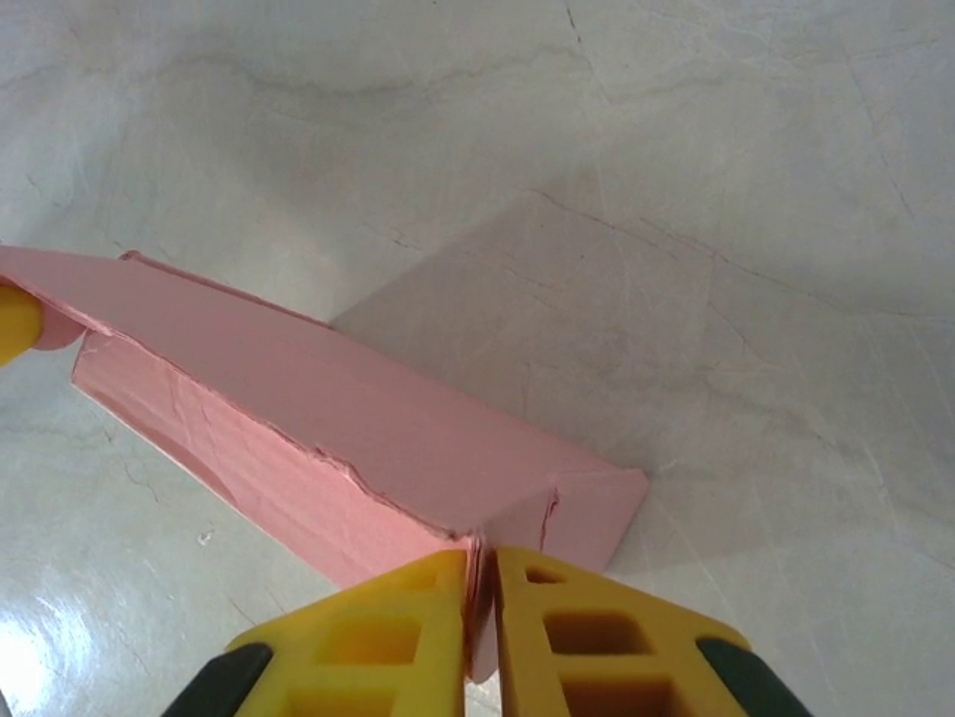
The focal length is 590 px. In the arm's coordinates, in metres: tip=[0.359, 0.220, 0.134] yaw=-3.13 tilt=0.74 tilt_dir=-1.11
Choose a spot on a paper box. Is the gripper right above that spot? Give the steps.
Paper box: at (329, 411)
Going straight down, the gripper lands at: (598, 529)
Offset right in the image: about -0.042 m
Offset up in the image: about 0.031 m
Image right, in the arm's axes = (cos(yaw), sin(yaw)) = (cos(-3.13), sin(-3.13)) = (-1.000, -0.012)
Image up, in the arm's axes = (-sin(yaw), cos(yaw)) = (0.012, -1.000)
Move = offset right * image right + offset up * image up = -0.042 * (-1.000, -0.012) + 0.031 * (0.012, -1.000) = (0.042, -0.030) m
Goal = tip + move = (0.359, 0.220) + (0.042, -0.030) = (0.401, 0.190) m
Distance to move = sqrt(0.042^2 + (-0.030)^2) = 0.052 m
Lined up (within 0.02 m)? 0.052 >= 0.02, so no
